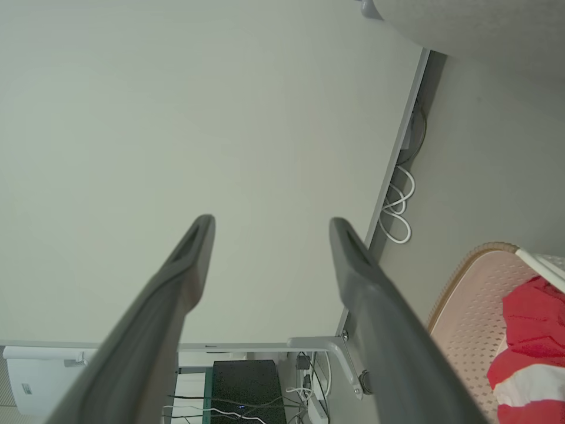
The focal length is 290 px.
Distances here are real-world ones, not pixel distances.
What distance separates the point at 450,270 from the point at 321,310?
0.43m

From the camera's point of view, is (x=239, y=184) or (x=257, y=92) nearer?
(x=257, y=92)

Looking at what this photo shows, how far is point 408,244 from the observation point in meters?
0.77

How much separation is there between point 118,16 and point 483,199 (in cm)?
76.6

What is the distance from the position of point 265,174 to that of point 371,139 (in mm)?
267

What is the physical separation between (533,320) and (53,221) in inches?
35.39

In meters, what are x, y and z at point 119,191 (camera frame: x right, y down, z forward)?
(-0.375, -0.047, 0.646)

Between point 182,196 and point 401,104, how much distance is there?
1.835ft

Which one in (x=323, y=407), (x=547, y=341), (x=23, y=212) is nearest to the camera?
(x=547, y=341)

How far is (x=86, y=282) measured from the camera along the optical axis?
73.4 cm

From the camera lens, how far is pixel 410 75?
0.65m

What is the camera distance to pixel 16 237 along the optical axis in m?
0.65

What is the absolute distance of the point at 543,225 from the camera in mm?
443

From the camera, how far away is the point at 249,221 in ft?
2.42

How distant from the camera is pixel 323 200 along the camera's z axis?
0.75 m

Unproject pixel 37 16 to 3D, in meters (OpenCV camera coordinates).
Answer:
(-0.442, -0.354, 0.479)

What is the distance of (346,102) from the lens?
2.122ft

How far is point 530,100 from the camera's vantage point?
47.0 cm

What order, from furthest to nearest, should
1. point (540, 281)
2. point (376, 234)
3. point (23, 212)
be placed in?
1. point (376, 234)
2. point (23, 212)
3. point (540, 281)

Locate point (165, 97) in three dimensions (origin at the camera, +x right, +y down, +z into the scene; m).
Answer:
(-0.241, -0.235, 0.579)

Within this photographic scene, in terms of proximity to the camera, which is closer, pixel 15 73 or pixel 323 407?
pixel 15 73

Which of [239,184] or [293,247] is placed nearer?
[239,184]
